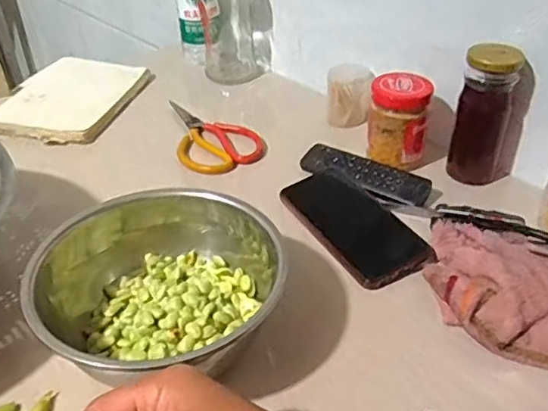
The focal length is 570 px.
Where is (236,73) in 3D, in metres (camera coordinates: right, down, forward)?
(-0.058, -0.205, 0.886)

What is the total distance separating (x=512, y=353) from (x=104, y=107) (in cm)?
61.5

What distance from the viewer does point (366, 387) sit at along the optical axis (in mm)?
425

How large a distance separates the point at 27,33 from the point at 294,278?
1.41 m

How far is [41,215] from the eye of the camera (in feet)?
2.01

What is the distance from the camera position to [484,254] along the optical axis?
493 mm

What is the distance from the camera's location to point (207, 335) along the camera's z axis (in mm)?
421

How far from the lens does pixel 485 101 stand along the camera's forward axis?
586 mm

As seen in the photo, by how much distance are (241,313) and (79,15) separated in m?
1.07

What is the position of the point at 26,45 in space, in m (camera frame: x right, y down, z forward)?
(-0.704, -0.455, 1.652)

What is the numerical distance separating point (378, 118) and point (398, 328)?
262 millimetres

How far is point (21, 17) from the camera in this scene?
1.60m

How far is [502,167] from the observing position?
2.067ft

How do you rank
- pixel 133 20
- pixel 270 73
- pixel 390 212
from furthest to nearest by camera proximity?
pixel 133 20 > pixel 270 73 > pixel 390 212

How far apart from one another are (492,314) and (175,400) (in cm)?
26.8

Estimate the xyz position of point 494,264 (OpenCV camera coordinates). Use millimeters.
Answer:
(185, 50, 471)

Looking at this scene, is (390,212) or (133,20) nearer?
(390,212)

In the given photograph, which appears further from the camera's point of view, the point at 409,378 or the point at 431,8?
the point at 431,8

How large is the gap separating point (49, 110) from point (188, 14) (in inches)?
10.06

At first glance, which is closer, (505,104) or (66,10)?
(505,104)

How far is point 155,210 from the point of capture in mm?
534

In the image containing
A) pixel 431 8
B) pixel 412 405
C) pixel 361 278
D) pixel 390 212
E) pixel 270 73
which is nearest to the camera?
pixel 412 405

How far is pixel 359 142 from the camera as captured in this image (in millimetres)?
698
